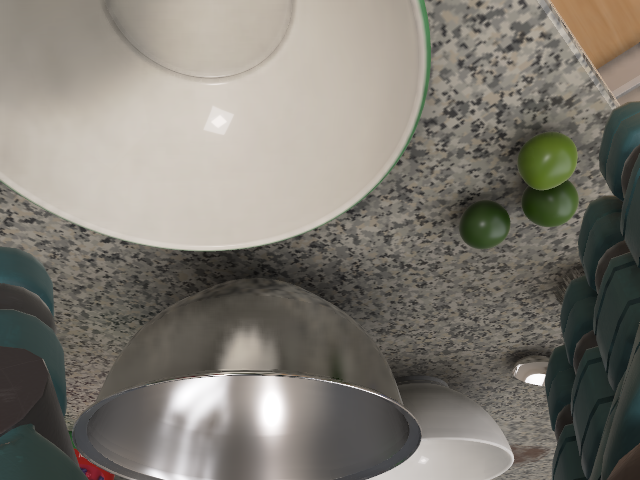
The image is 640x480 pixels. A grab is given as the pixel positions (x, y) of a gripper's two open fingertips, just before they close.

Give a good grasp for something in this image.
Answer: [[438, 194], [525, 222]]

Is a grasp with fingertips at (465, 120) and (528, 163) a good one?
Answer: No

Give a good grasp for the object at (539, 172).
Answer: [[492, 123], [588, 167]]

